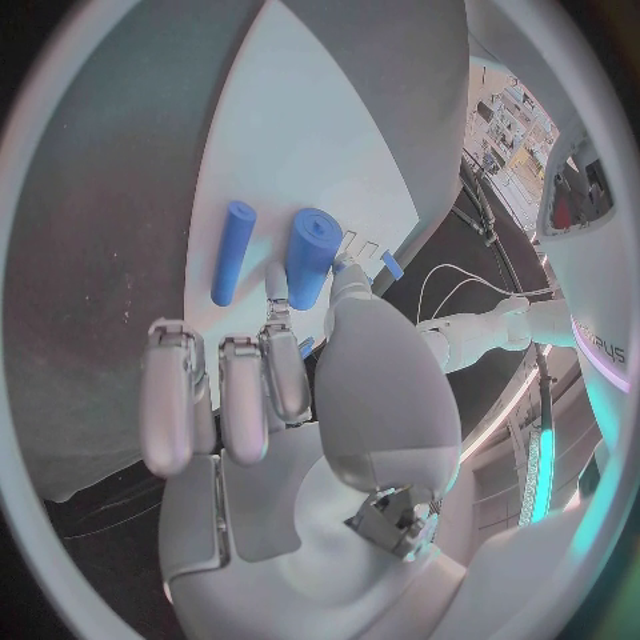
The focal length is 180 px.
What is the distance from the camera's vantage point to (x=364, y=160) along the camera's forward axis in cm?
11.1

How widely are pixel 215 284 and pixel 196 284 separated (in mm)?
15

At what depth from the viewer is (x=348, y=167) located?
0.107 m

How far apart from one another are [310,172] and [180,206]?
71mm

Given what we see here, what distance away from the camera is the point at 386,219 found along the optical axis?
207mm

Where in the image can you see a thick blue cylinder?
[311,258]

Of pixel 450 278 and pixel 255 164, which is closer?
pixel 255 164

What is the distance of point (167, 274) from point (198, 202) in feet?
0.130

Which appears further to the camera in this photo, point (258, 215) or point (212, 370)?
point (212, 370)

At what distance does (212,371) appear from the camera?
17.9 centimetres

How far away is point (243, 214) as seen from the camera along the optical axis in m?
0.072

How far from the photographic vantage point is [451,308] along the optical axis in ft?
2.048

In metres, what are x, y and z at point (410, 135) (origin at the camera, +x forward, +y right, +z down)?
(0.118, 0.088, -0.134)

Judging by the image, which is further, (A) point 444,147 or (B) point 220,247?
(A) point 444,147

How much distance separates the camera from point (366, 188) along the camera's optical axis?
0.136 metres

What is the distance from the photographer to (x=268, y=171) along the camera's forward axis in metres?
0.076

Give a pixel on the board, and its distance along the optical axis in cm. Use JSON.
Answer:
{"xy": [307, 120], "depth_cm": 6.7}

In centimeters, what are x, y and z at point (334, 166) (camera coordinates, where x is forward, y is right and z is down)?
(9.9, 1.3, -7.8)

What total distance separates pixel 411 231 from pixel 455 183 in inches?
8.36

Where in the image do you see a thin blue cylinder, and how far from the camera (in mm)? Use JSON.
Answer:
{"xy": [232, 252], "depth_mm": 79}
